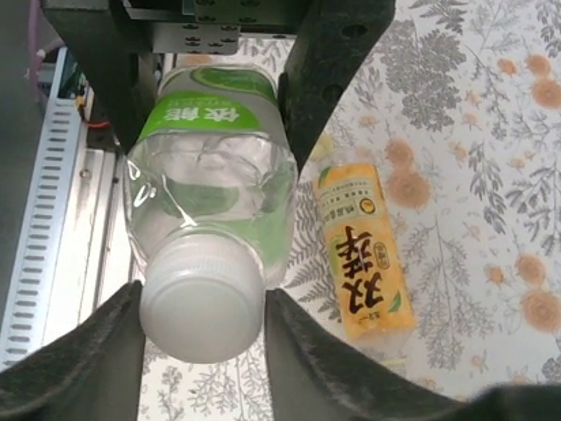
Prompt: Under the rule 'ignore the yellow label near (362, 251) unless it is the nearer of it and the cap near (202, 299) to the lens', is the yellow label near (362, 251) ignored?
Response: yes

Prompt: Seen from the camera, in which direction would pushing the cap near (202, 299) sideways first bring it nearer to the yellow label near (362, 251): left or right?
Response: right

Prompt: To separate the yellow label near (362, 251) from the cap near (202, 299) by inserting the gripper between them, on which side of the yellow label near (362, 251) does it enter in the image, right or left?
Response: left

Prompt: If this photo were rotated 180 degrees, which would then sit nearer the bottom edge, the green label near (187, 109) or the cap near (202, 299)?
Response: the green label

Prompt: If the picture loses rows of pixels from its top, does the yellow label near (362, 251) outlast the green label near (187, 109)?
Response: yes

